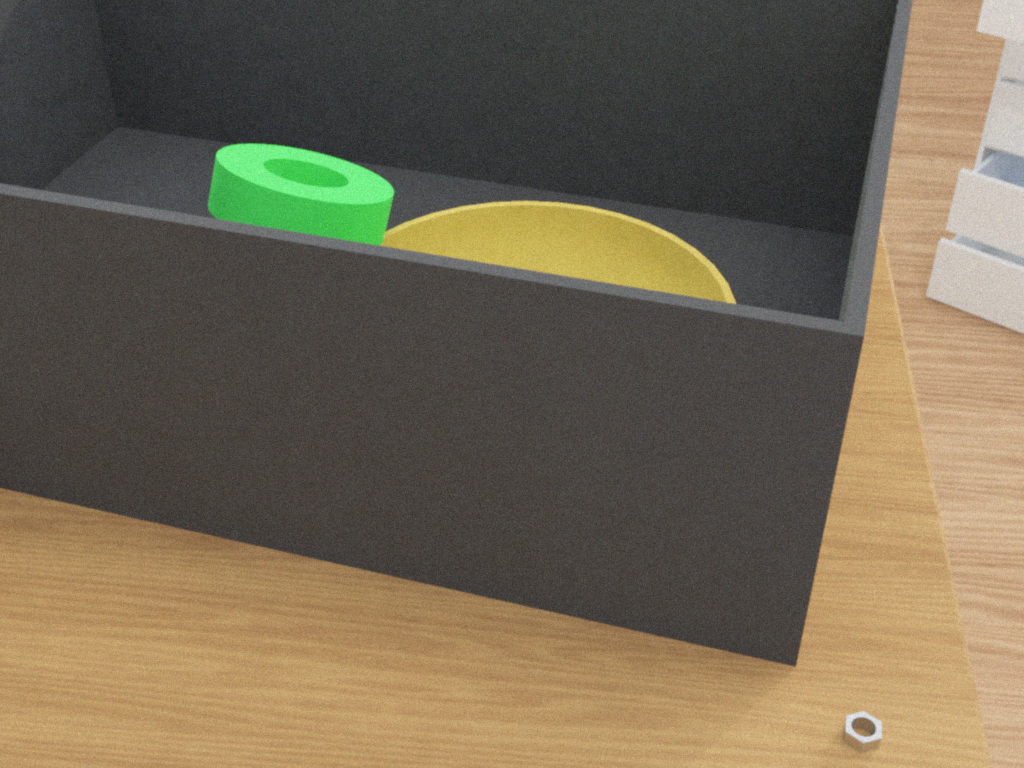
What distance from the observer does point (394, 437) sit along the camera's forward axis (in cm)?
37.9

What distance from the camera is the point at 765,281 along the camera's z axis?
1.804 ft

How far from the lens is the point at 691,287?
0.49 metres

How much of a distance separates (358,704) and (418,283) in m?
0.12

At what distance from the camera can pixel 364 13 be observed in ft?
1.92

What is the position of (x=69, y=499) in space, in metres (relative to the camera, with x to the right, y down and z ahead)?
(-0.150, 0.039, 0.440)

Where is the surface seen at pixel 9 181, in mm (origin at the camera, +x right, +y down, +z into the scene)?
(-227, -92, 586)

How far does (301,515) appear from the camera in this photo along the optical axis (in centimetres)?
41.0

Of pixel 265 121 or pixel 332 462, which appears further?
pixel 265 121

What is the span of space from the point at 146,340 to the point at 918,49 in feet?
9.66

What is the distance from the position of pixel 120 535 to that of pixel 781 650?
8.50 inches

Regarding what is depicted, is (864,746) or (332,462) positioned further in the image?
(332,462)

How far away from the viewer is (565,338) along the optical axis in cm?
34.0

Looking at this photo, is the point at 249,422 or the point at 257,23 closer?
the point at 249,422

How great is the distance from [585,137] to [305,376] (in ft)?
0.85

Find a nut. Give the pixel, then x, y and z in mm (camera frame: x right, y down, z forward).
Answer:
[864,724], at (100, 96, 367)

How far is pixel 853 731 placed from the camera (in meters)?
0.36

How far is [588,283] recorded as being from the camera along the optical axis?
0.33 metres
